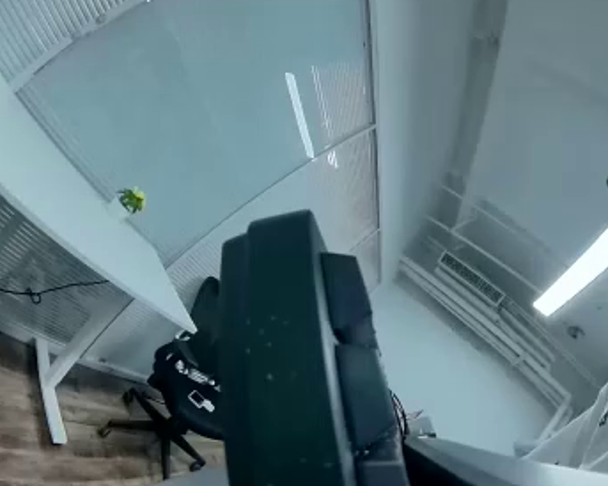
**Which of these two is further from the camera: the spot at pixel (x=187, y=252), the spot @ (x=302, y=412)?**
The spot at pixel (x=187, y=252) is more distant.

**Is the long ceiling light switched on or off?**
Switched on

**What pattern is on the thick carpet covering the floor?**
There's no carpet; the floor looks like wood

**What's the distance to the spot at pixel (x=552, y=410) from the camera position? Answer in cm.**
Its depth is about 190 cm.

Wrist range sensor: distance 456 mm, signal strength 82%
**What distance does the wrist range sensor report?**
456 mm

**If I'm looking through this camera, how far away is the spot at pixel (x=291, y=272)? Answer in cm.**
Close to 7 cm.

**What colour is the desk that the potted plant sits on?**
White

